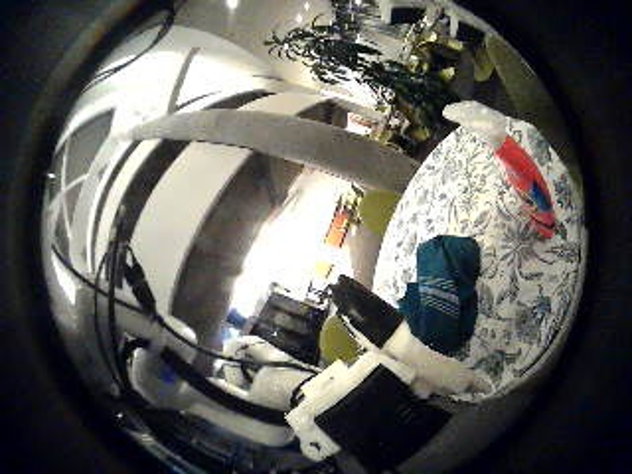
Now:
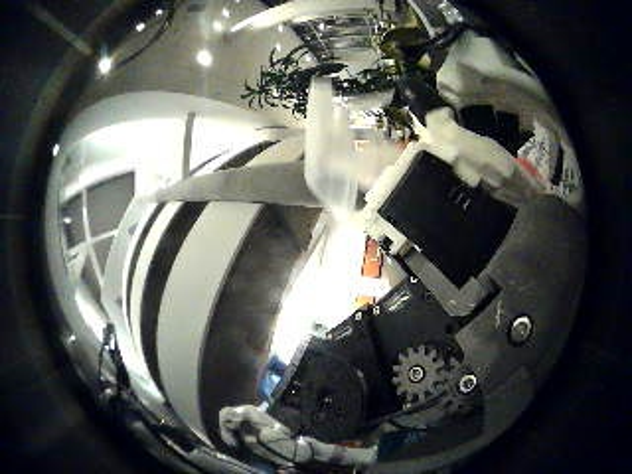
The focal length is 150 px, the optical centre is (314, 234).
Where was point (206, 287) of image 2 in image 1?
[182, 228]
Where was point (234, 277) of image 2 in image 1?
[212, 220]
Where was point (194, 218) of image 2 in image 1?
[174, 155]
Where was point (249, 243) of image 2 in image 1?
[232, 188]
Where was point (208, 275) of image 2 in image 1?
[185, 216]
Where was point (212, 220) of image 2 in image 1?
[194, 159]
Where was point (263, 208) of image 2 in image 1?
[252, 154]
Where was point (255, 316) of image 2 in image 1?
[225, 264]
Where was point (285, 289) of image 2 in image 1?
[255, 241]
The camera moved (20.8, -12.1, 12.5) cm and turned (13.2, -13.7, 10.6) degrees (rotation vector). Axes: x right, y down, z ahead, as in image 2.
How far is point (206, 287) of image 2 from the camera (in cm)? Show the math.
Match in image 1: (182, 228)
Lens distortion: too large to triangulate
Depth by eye ≈ 157.4 cm
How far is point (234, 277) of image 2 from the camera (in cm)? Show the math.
Match in image 1: (212, 220)
Lens distortion: too large to triangulate
Depth by eye ≈ 175.7 cm
